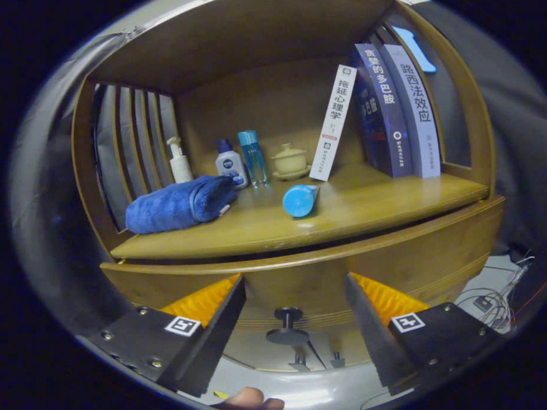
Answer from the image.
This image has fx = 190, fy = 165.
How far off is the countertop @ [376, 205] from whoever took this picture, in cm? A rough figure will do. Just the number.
19

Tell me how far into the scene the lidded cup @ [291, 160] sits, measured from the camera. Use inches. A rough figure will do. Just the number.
15

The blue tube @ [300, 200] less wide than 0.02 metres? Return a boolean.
false

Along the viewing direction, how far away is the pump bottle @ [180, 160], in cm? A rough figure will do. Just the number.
39

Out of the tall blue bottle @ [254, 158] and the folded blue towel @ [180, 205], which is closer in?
folded blue towel

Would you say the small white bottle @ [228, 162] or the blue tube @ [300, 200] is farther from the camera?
small white bottle

